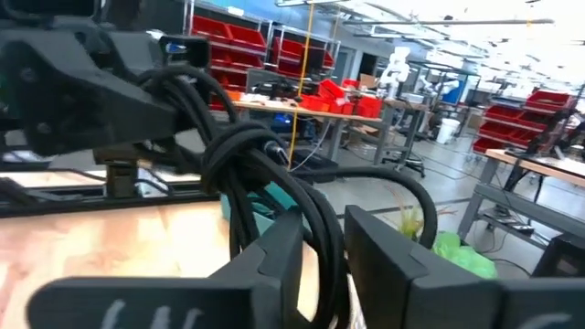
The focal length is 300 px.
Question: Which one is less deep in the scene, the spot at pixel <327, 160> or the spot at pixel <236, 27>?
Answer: spot at pixel <327, 160>

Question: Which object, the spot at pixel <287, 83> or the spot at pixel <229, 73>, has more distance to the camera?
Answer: spot at pixel <229, 73>

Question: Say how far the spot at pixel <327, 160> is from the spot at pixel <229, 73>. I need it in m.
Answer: 1.98

